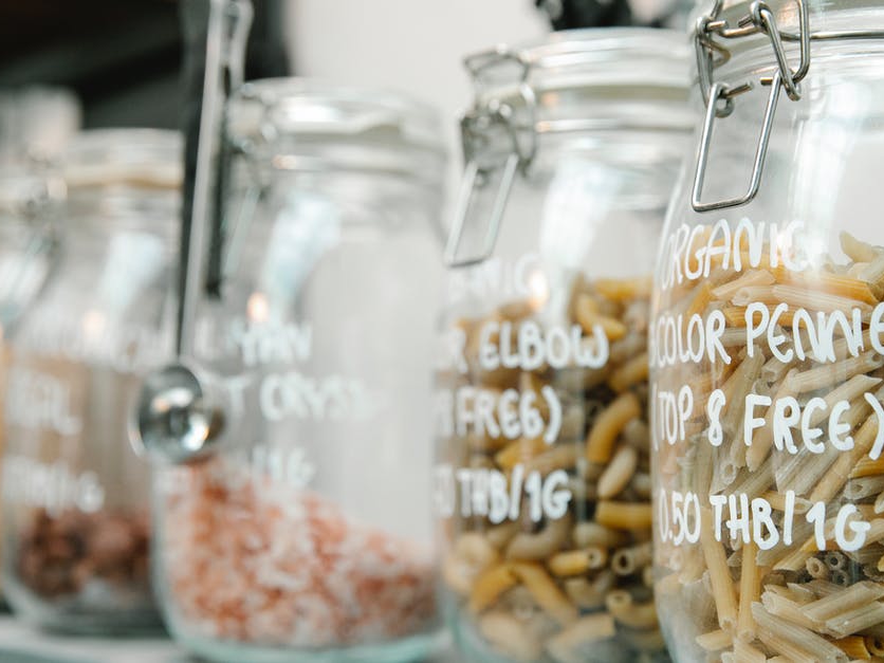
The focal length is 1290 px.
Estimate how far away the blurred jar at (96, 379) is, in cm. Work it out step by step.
Edge pixels: (102, 129), (77, 632)
Physical size ≈ 30.6 cm
Apparent size = sqrt((102 - 77)^2 + (632 - 129)^2) = 504 px
Depth = focal length * physical size / apparent size = 1290 * 30.6 / 504 = 78.3 cm
